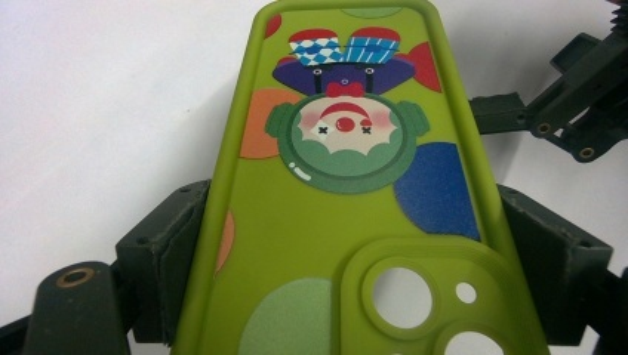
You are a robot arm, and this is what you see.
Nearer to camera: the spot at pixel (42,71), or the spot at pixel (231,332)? The spot at pixel (231,332)
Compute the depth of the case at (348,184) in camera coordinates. 82 mm
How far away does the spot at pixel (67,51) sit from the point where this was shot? 190 mm
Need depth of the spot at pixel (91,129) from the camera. 169 mm
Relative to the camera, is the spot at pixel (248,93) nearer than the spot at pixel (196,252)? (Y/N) N
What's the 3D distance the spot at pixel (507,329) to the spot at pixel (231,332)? 56 mm
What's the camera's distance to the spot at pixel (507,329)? 64 mm
